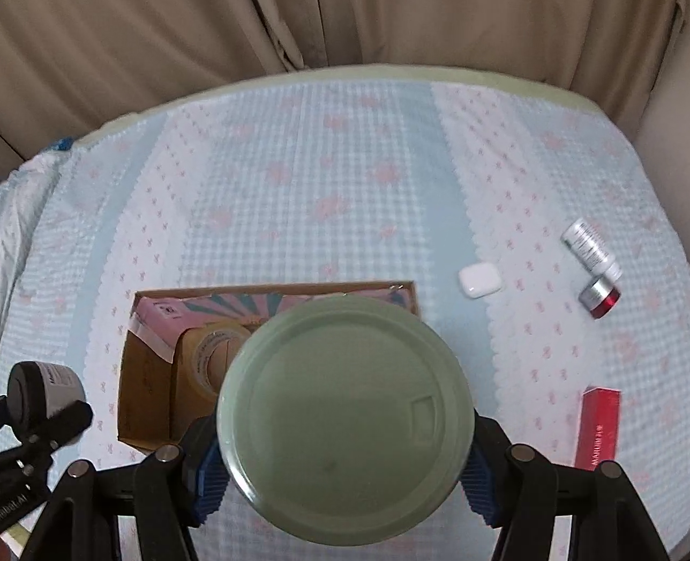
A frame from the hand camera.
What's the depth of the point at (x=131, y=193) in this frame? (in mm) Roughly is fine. 530 mm
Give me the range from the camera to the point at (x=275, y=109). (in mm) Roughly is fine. 577 mm
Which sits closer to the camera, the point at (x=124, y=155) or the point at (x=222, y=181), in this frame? The point at (x=222, y=181)
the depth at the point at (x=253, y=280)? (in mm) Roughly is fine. 417 mm
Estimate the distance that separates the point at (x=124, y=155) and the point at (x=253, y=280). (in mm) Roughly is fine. 521 mm
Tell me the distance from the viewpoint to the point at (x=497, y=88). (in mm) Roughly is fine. 565 mm
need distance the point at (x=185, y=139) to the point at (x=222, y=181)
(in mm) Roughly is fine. 189 mm
